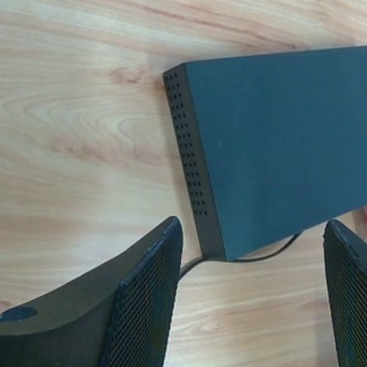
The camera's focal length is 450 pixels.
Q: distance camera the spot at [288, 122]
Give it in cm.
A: I'd say 24.3 centimetres.
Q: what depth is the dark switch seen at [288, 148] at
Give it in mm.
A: 243 millimetres from the camera.
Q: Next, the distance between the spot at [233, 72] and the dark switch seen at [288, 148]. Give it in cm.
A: ~5.1 centimetres
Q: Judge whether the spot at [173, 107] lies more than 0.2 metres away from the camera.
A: yes
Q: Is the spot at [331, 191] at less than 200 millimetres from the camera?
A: no
